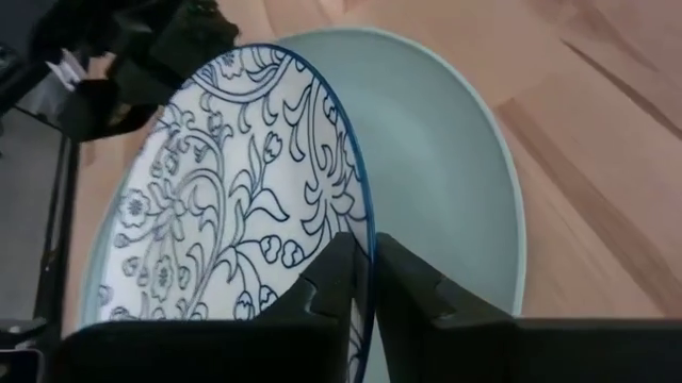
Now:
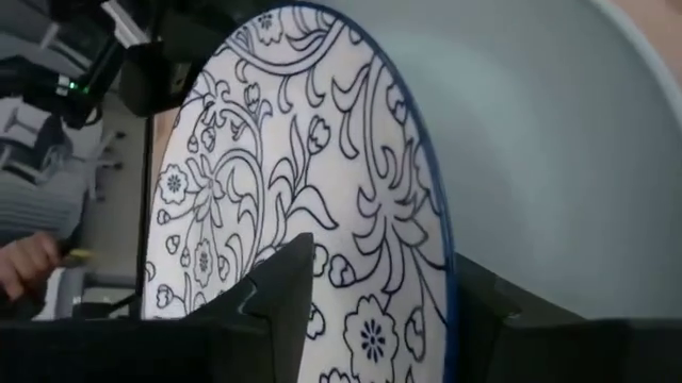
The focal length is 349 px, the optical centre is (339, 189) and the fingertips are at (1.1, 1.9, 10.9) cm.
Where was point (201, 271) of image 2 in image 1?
[160, 286]
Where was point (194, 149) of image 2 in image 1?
[158, 174]
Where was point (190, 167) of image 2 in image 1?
[152, 191]
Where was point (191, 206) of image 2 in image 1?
[151, 227]
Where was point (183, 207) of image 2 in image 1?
[143, 229]
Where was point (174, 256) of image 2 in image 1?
[131, 278]
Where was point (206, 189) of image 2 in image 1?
[168, 209]
